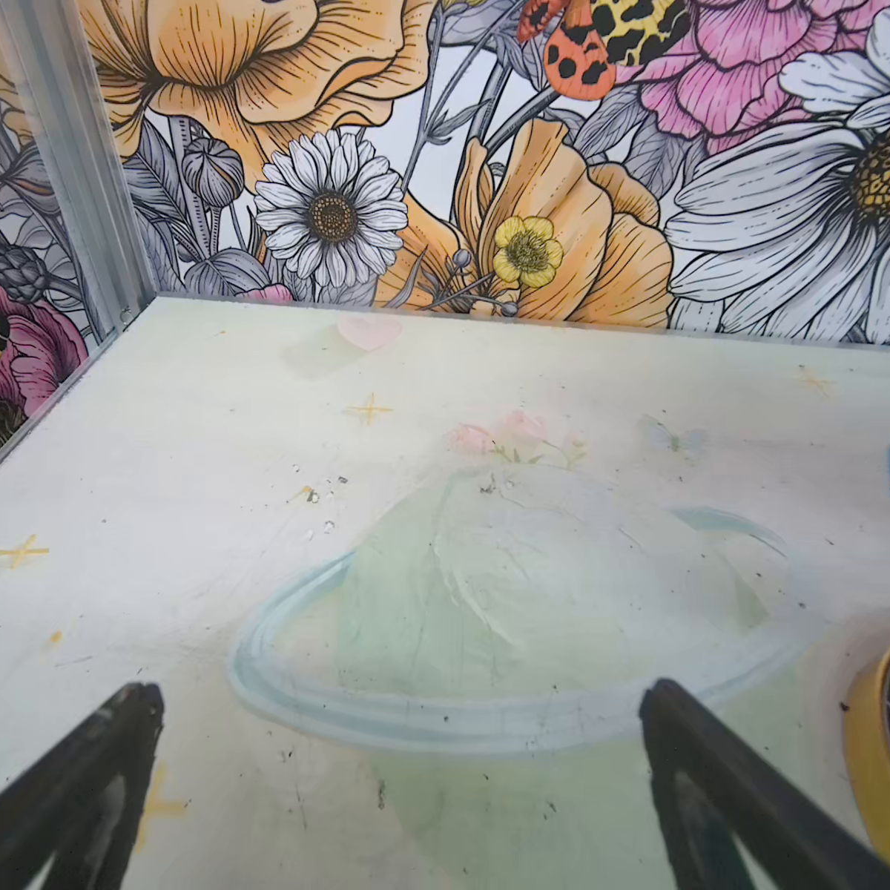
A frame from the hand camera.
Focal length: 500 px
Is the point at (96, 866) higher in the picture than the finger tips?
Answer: No.
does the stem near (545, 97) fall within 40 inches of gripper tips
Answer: Yes.
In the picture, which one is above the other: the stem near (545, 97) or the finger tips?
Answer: The stem near (545, 97).
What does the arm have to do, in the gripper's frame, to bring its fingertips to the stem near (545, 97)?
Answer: 4.3 inches right; 4.9 inches up; 14.2 inches forward.
